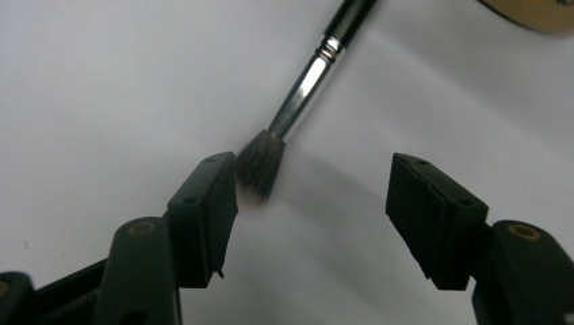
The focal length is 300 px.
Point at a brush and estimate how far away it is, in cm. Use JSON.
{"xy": [260, 157], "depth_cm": 12.7}
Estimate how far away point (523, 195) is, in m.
0.13
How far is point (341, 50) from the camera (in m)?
0.12
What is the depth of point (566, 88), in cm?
12.7
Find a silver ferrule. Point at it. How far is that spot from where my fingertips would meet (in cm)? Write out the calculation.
Where the fingertips would meet: at (309, 179), depth ≈ 11.2 cm
Silver ferrule: at (307, 85), depth ≈ 12.2 cm
Forward = object depth - fingertip depth = 12.2 - 11.2 = 1.0 cm
Right of the fingertips ≈ 0.0 cm
Down from the fingertips ≈ -3.8 cm
Distance = sqrt(forward^2 + right^2 + down^2) = sqrt(1.0^2 + 0.0^2 + (-3.8)^2) = 3.9 cm
